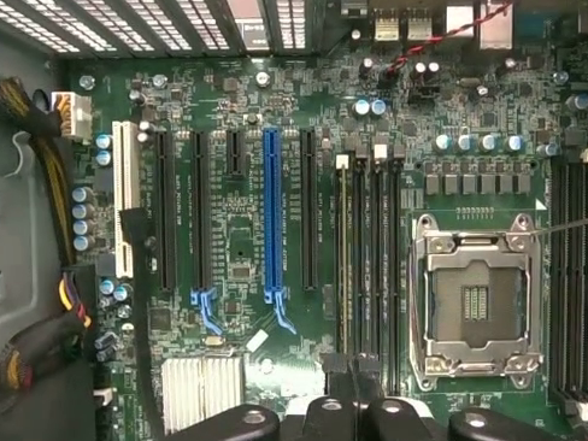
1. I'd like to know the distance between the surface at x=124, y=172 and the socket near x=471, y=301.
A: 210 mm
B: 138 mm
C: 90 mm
A: 210 mm
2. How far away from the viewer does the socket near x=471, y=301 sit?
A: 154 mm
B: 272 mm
B: 272 mm
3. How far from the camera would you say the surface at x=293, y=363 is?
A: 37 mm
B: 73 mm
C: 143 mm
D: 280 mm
D: 280 mm
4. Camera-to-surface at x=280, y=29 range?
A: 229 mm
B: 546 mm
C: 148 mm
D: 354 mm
A: 229 mm
